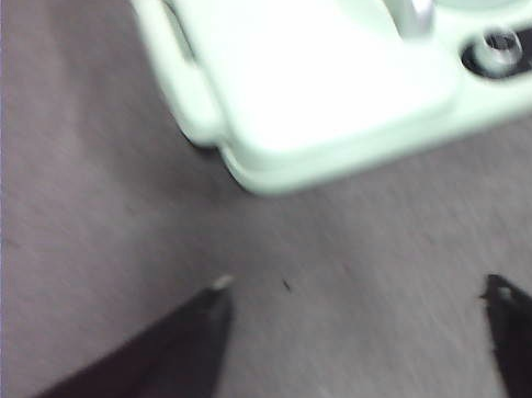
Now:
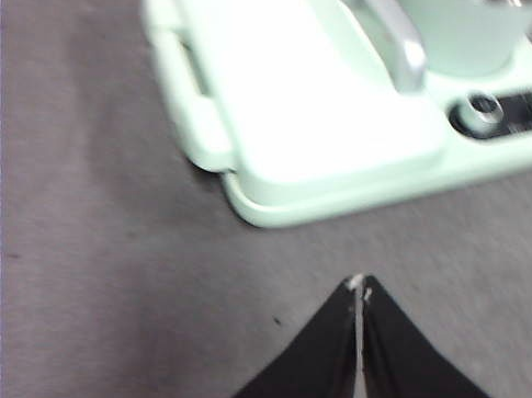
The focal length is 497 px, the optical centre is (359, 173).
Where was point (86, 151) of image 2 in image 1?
[76, 126]
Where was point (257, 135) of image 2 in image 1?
[247, 101]
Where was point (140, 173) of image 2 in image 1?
[135, 145]
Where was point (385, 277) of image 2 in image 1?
[397, 231]
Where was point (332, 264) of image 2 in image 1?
[344, 226]
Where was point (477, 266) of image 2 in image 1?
[497, 216]
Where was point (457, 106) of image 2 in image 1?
[472, 45]
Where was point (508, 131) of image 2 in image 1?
[528, 66]
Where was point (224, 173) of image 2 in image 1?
[219, 144]
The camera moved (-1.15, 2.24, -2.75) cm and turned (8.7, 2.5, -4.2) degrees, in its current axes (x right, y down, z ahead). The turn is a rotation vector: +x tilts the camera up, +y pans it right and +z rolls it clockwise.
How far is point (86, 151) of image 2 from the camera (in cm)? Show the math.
Match in image 1: (76, 126)
Lens distortion: small
Without the rotation = (76, 126) rotated by (-8.7, -2.5, 4.2) degrees = (50, 180)
Parallax in x = 50 - 86 = -36 px
Pixels from centre = 50 - 359 = -309 px
Depth = (focal length · move right - pixels from centre · move ahead) / parallax = (497 · (-1.15) - (-309) · (-2.75)) / (-36) = (-571.55 - 849.75) / (-36) = -1421.3 / (-36) = 39.5 cm
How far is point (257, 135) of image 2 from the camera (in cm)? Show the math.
Match in image 1: (247, 101)
Lens distortion: small
Without the rotation = (247, 101) rotated by (-8.7, -2.5, 4.2) degrees = (228, 168)
Parallax in y = 168 - 135 = 33 px
Pixels from centre = 168 - 173 = -5 px
Depth = (focal length · move down - pixels from centre · move ahead) / parallax = (497 · 2.24 - (-5) · (-2.75)) / 33 = (1113.28 - 13.75) / 33 = 1099.53 / 33 = 33.3 cm
